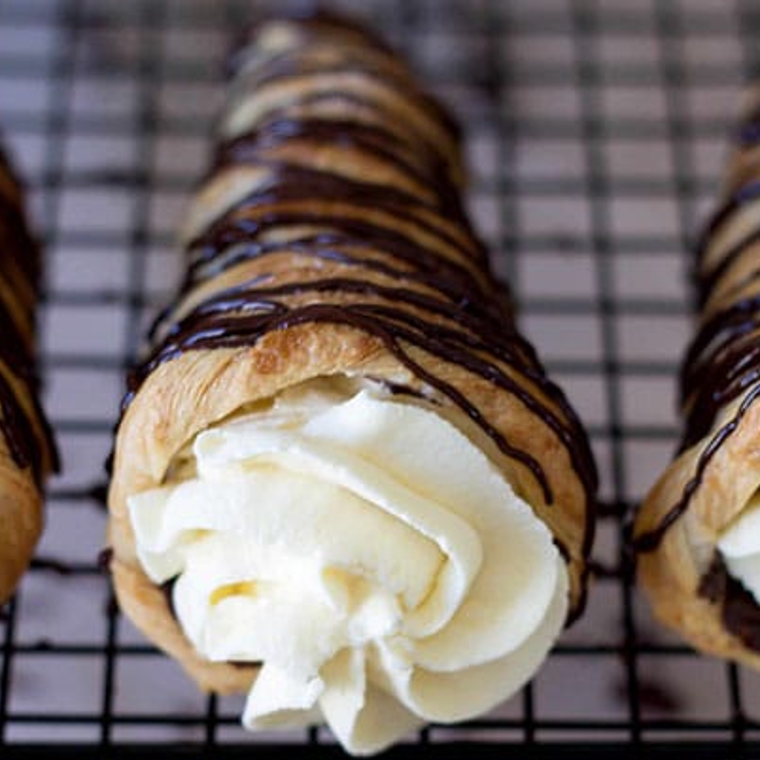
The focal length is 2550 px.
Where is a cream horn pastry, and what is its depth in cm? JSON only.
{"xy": [343, 418], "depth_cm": 27.4}
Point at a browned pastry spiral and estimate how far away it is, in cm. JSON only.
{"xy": [337, 299], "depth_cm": 28.2}
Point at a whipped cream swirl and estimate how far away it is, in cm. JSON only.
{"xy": [356, 566], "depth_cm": 27.2}
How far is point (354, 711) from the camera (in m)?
0.283
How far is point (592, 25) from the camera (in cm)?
39.9
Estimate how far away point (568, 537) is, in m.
0.289
